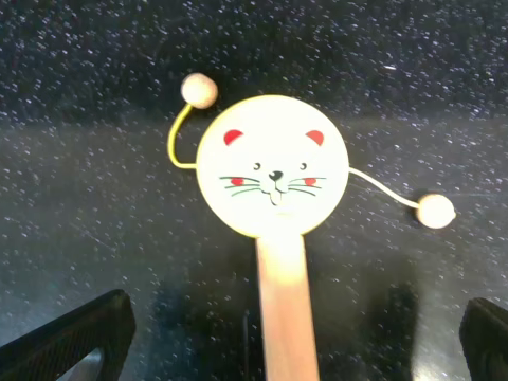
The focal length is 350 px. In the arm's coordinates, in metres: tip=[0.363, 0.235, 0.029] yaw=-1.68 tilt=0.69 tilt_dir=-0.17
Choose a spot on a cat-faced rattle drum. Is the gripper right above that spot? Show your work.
Cat-faced rattle drum: at (273, 175)
Going straight down, the gripper lands at: (298, 300)
Offset right in the picture ≈ -0.009 m
Offset up in the picture ≈ 0.035 m
Picture right, in the arm's axes = (cos(yaw), sin(yaw)) = (cos(-1.68), sin(-1.68)) = (-0.109, -0.994)
Picture up, in the arm's axes = (-sin(yaw), cos(yaw)) = (0.994, -0.109)
Move = offset right × picture right + offset up × picture up = -0.009 × (-0.109, -0.994) + 0.035 × (0.994, -0.109) = (0.036, 0.005) m
New position = tip + move = (0.363, 0.235) + (0.036, 0.005) = (0.399, 0.240) m
Distance to move = √(0.036² + 0.005²) = 0.036 m
Lined up (within 0.02 m)? 0.036 ≥ 0.02, so no
